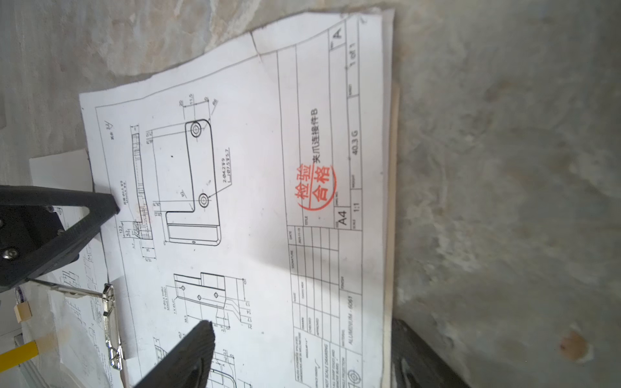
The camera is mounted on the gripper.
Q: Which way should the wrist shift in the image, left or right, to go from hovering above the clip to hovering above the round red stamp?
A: right
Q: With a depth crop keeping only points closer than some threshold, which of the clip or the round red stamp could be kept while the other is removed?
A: the round red stamp
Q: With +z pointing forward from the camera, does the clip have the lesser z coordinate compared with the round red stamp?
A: no
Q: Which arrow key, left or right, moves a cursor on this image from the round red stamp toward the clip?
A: left
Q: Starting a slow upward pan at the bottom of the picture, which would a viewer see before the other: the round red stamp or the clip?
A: the clip
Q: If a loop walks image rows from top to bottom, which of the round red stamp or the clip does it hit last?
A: the clip
